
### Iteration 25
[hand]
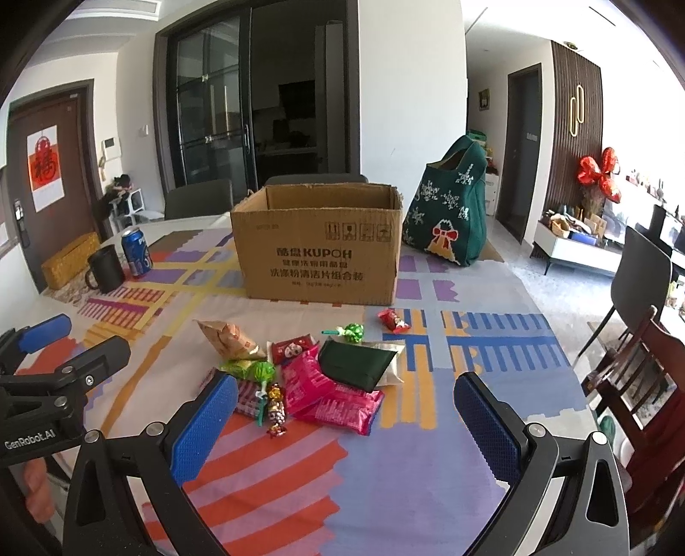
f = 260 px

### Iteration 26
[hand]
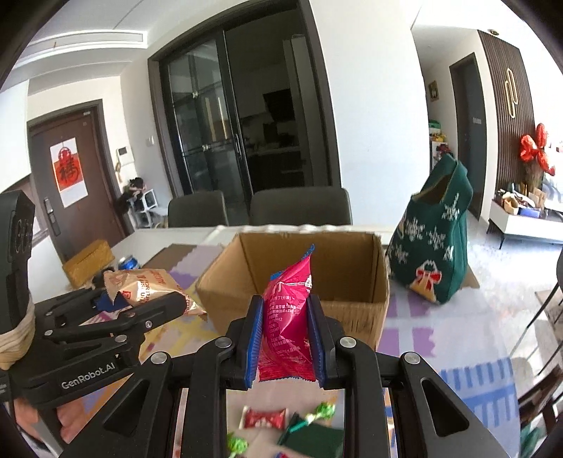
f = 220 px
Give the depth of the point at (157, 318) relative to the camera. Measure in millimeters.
112 millimetres.
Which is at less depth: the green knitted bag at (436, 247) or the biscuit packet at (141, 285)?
The biscuit packet.
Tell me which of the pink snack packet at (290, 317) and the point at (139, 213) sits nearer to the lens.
The pink snack packet at (290, 317).
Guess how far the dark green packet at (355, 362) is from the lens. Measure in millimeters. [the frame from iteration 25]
279 millimetres.
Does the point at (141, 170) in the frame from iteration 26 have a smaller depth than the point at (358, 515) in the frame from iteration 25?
No.
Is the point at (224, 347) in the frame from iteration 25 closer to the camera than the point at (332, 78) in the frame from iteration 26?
Yes.
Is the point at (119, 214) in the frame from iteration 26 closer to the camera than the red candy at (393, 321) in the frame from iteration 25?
No.
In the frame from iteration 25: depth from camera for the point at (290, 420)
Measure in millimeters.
241 millimetres.
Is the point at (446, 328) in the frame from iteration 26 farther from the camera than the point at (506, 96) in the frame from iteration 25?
No.
